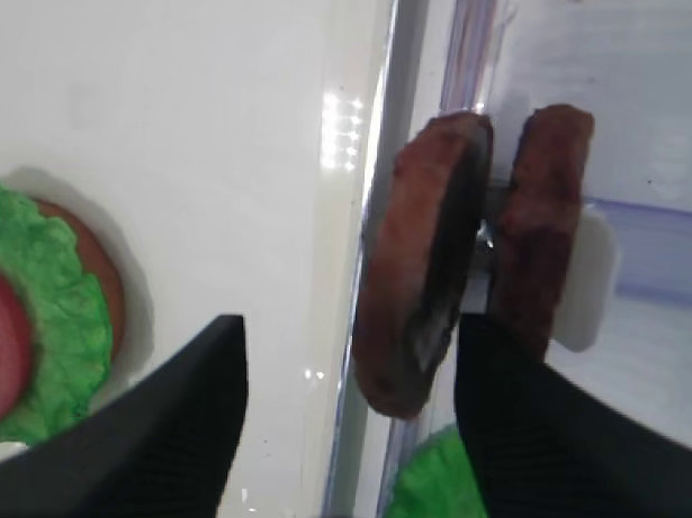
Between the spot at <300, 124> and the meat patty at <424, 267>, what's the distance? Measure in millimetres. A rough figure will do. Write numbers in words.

One hundred ten millimetres

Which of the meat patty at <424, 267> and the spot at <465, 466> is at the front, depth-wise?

The meat patty at <424, 267>

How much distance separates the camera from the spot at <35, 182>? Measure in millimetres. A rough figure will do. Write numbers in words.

Two hundred thirty-eight millimetres

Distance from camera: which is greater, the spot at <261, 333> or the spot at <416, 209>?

The spot at <261, 333>

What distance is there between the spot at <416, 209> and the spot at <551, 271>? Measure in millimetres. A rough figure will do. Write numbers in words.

Thirty-one millimetres

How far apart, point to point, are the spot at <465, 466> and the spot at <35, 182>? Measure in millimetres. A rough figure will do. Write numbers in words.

Two hundred thirteen millimetres

